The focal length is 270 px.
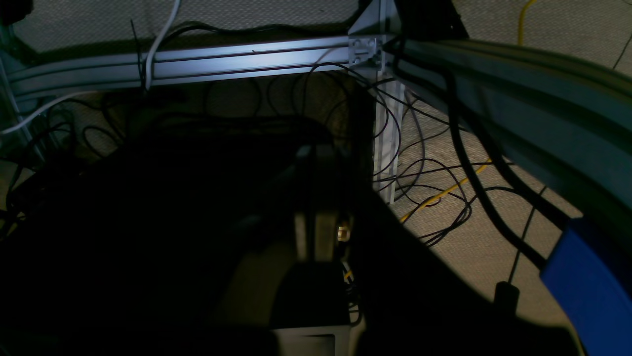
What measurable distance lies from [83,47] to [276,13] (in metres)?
0.40

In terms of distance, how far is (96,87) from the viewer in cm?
53.1

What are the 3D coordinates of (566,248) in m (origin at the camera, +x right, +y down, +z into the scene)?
(0.132, 0.037, 0.143)

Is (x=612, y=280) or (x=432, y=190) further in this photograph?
(x=432, y=190)

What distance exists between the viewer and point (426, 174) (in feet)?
2.33

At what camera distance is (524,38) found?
0.60 m

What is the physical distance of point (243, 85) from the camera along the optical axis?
1.923 feet

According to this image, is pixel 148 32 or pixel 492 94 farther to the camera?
pixel 148 32

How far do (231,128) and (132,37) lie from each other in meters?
0.25

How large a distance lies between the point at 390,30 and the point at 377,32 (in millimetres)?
23

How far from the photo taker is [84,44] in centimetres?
53.1

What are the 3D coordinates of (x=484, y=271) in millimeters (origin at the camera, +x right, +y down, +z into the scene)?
(533, 296, 874)

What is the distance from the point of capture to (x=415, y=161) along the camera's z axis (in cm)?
69.3

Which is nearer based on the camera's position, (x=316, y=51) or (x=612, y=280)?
(x=612, y=280)

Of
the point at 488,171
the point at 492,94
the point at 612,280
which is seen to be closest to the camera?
the point at 612,280

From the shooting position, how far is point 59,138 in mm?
609

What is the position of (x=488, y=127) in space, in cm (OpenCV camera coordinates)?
(12.9, -4.1, 20.7)

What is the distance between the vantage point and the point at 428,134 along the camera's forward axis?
65.9 cm

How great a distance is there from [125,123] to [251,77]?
1.051ft

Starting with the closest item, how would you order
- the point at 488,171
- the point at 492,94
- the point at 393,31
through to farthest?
1. the point at 492,94
2. the point at 393,31
3. the point at 488,171

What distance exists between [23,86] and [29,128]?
8.8 cm

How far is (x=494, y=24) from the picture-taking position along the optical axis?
596 mm

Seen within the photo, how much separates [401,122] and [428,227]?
36.7 centimetres
